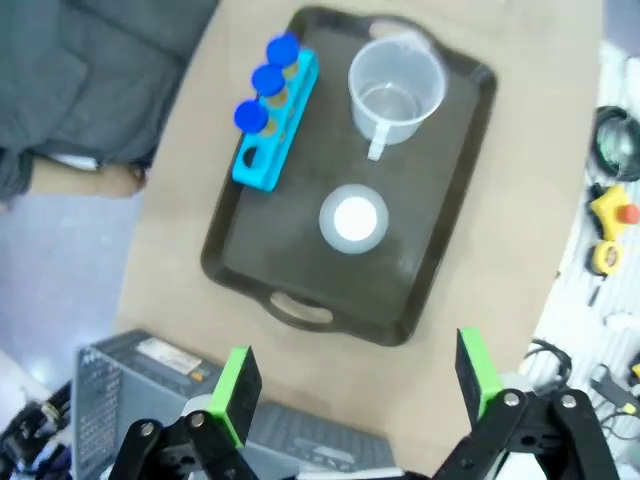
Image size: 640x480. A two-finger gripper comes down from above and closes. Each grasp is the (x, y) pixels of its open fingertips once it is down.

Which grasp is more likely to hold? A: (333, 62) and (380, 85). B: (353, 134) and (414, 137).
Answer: A

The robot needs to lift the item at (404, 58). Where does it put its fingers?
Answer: [[407, 105], [428, 141]]

